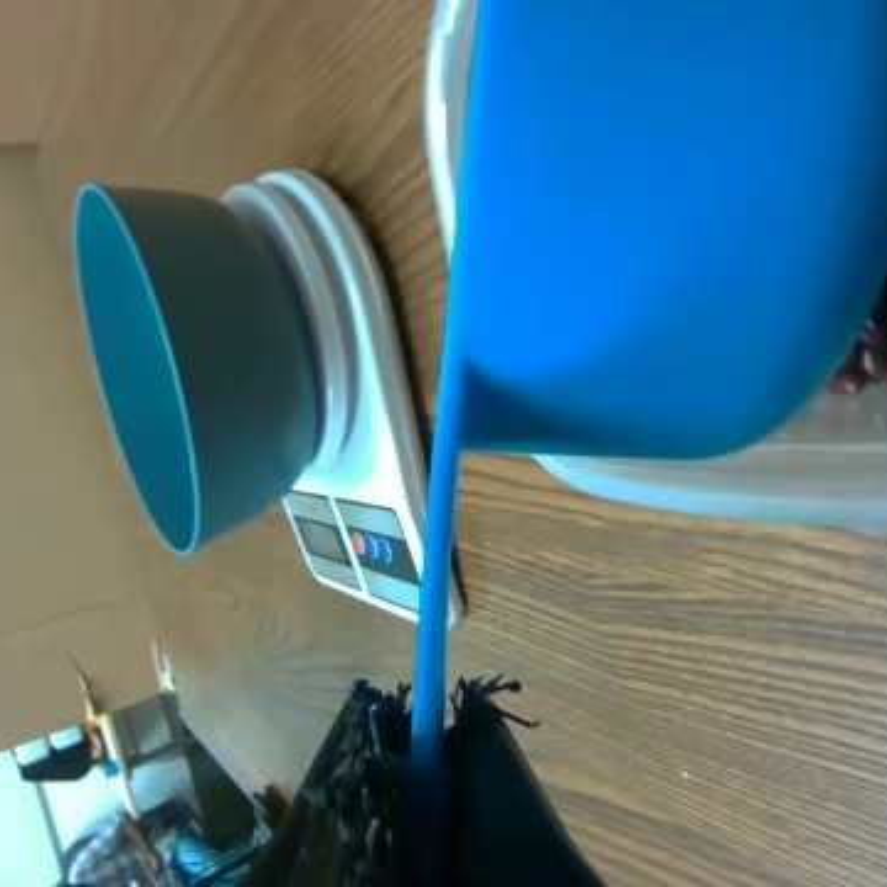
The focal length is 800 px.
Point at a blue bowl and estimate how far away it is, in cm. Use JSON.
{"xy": [195, 324], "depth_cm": 29.1}
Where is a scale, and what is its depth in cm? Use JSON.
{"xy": [356, 501], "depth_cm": 38.6}
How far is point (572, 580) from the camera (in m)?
0.294
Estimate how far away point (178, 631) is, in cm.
96.4
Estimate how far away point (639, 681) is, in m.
0.277
